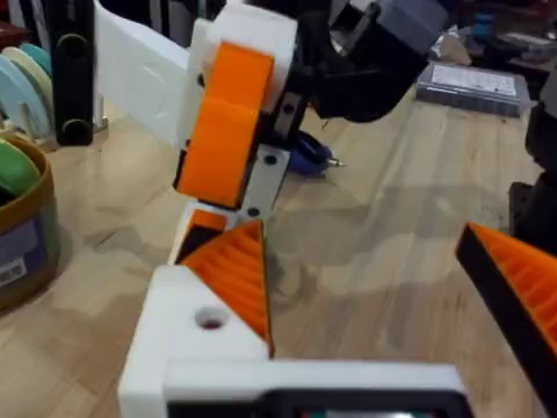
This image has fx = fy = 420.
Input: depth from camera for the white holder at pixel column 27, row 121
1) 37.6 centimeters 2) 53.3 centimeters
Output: 2) 53.3 centimeters
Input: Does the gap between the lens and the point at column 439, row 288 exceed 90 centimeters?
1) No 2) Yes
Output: 1) No
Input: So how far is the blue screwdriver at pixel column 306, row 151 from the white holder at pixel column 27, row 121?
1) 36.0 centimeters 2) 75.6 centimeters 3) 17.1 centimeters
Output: 1) 36.0 centimeters
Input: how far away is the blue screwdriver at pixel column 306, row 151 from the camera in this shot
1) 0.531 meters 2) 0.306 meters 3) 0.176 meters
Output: 1) 0.531 meters
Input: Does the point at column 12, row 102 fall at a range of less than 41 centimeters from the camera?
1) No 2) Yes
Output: 1) No
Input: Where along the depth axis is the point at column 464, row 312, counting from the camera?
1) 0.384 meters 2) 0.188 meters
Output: 1) 0.384 meters
